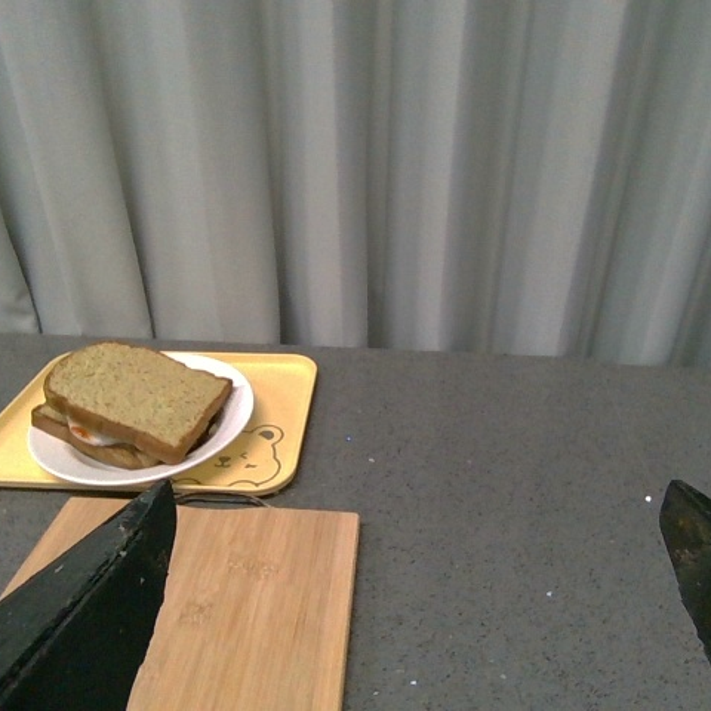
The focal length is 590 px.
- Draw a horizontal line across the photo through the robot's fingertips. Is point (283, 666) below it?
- Yes.
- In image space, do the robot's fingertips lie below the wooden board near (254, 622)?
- No.
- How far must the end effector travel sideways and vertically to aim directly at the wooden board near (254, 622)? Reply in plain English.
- Before approaching the wooden board near (254, 622), the arm must first move 7.6 cm to the left and 26.6 cm down.
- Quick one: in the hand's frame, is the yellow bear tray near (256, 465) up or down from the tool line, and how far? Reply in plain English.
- The up/down offset of the yellow bear tray near (256, 465) from the tool axis, in the tool frame, is 27.7 cm down.
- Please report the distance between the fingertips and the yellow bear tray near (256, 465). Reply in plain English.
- The straight-line distance between the gripper tips and the yellow bear tray near (256, 465) is 44.8 cm.
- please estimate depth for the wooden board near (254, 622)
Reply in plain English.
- The wooden board near (254, 622) is at a depth of 38.0 cm.
